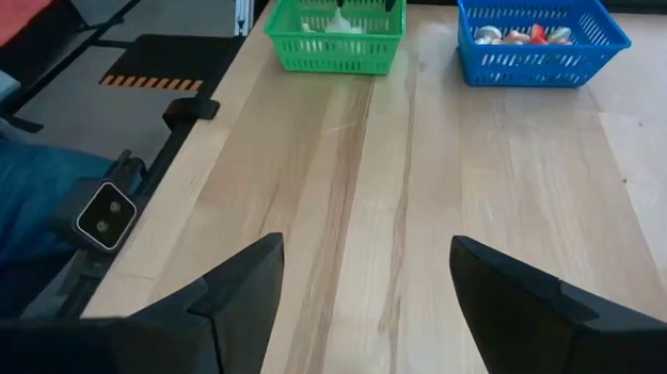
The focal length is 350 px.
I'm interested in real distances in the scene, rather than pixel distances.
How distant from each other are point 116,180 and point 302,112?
0.615 feet

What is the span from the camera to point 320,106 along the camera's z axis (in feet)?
1.25

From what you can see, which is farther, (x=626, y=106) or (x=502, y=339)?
(x=626, y=106)

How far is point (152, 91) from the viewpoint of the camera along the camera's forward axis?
1723 mm

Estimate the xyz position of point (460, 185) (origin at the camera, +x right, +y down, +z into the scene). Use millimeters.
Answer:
(114, -1, 308)

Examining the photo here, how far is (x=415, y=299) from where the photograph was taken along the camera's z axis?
0.821ft

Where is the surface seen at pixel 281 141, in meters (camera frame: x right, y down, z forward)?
(-0.053, -0.046, 0.352)

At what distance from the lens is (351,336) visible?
23.7 centimetres

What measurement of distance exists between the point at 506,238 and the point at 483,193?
4.5 centimetres

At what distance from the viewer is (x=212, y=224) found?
297mm

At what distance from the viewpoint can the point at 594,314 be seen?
0.06 meters

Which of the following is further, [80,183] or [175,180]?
[175,180]

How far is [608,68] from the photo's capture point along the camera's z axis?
1.300 feet

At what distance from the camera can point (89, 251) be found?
0.28 meters

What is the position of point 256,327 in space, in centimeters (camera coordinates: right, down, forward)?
(-1.8, 3.3, 8.1)

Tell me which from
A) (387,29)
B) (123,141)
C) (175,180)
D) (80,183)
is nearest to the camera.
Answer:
(80,183)

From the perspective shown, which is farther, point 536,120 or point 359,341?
point 536,120

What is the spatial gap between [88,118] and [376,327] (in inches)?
73.68

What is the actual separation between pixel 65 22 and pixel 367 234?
255.0cm

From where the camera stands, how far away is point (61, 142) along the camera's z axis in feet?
5.05

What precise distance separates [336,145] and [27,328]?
1.038 ft

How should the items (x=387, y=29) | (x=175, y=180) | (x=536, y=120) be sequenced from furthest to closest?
(x=387, y=29), (x=536, y=120), (x=175, y=180)

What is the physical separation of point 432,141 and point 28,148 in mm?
743
